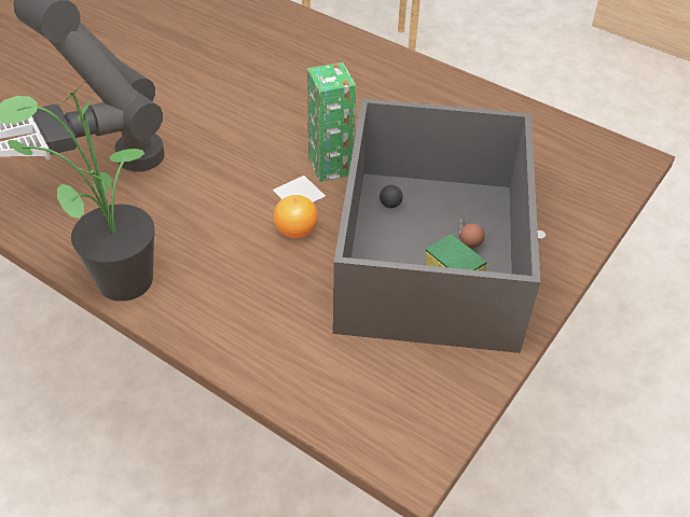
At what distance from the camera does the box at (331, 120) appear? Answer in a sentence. Judging by eye, the box at (331, 120) is 1.51 meters from the camera.
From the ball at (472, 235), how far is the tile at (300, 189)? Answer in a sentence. The real-world distance between the ball at (472, 235) and the tile at (300, 189) is approximately 0.34 meters.
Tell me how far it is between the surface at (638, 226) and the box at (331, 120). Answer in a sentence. Going straight from the surface at (638, 226) to the box at (331, 120) covers 1.54 meters.
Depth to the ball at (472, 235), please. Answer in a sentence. The camera sees the ball at (472, 235) at a depth of 1.46 meters.
